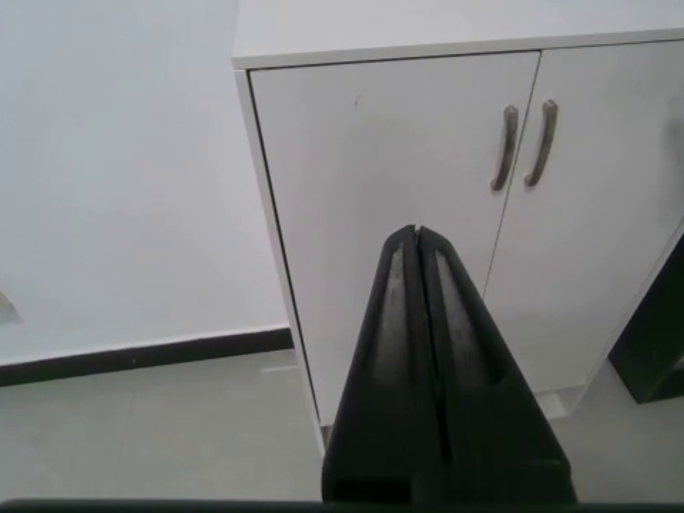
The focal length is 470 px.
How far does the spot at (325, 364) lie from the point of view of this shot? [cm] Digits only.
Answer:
63.4
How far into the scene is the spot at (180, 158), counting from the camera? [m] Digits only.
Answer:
0.712
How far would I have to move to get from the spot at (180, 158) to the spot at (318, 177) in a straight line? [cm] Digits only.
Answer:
36.5
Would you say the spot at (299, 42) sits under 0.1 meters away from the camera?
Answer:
no
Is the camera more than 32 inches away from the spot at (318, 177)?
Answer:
no
